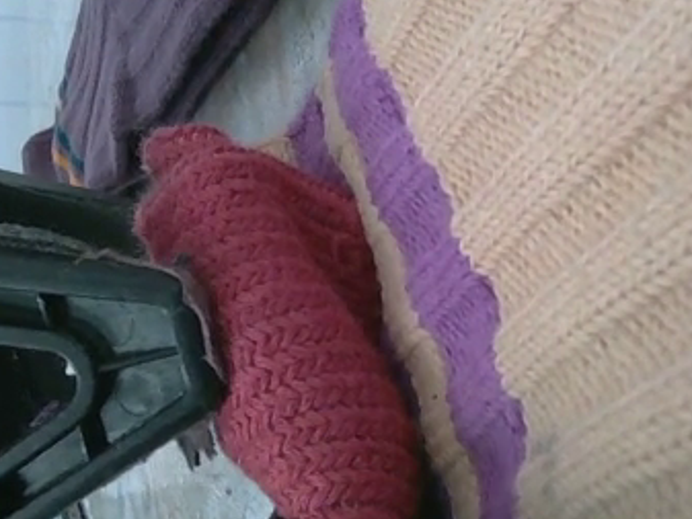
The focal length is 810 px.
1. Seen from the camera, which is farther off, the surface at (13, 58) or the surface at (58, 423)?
The surface at (13, 58).
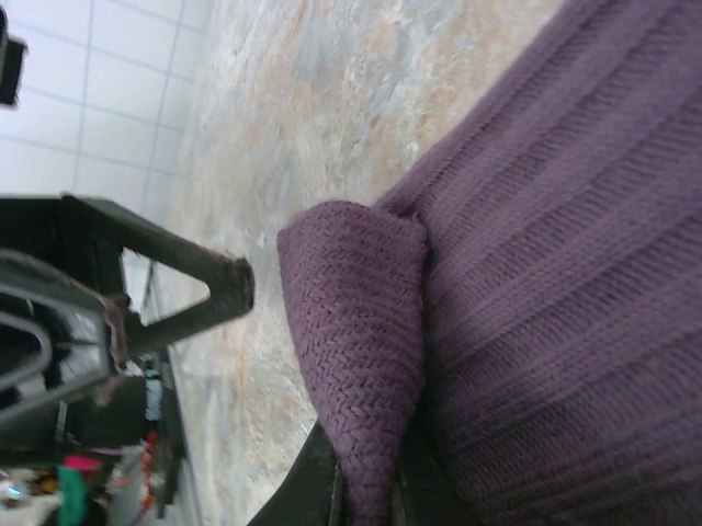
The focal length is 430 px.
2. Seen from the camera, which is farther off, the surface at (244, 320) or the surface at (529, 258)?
The surface at (244, 320).
